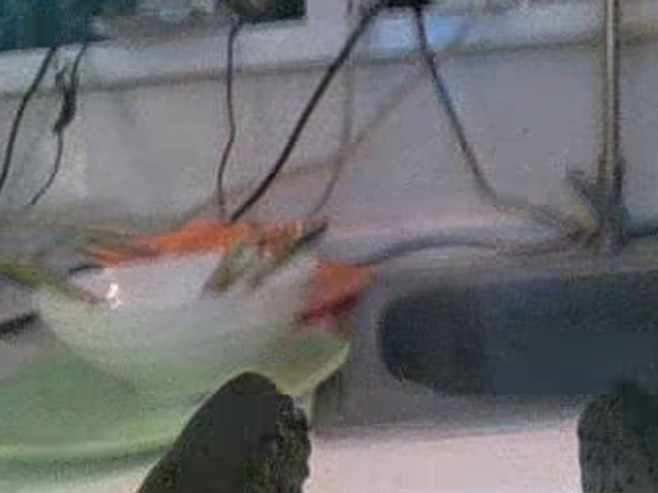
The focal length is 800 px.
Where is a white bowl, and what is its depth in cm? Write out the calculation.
Pixel: (162, 334)
Edges: (67, 345), (304, 307)
Apparent size = √((304 - 67)² + (345 - 307)²) = 240 px
Physical size ≈ 12.4 cm
Distance = focal length · physical size / apparent size = 800 · 12.4 / 240 = 41.3 cm
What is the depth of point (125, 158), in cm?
78.3
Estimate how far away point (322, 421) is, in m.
0.40
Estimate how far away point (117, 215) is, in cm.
80.0
